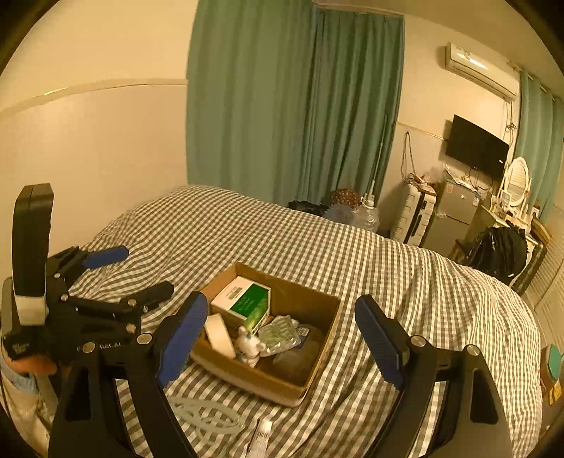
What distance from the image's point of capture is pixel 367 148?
2.004 m

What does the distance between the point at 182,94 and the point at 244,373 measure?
38.21 inches

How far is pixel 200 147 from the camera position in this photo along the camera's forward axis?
3.167 feet

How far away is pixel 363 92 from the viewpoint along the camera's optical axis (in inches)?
68.21

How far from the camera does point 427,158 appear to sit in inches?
66.22

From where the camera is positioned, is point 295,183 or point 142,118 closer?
point 142,118

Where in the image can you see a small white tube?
(261, 437)

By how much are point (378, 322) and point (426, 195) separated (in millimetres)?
1836

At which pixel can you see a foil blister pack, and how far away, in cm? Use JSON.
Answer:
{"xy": [280, 334], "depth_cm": 34.4}

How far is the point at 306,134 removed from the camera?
2109 millimetres

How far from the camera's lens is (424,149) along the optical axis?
5.449ft

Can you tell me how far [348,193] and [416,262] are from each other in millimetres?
1787

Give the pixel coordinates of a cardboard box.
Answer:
(331, 317)

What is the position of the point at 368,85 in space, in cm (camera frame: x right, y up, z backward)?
(88.8, 152.6, -169.3)

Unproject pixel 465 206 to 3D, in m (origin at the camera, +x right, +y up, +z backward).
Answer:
(1.597, 0.256, -1.368)

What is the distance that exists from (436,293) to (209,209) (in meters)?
0.742

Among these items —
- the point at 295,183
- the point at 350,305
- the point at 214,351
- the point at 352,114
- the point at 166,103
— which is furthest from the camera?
the point at 295,183

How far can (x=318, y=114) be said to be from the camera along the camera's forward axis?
6.609 feet

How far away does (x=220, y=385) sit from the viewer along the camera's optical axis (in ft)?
0.947

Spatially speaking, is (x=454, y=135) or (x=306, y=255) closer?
(x=306, y=255)
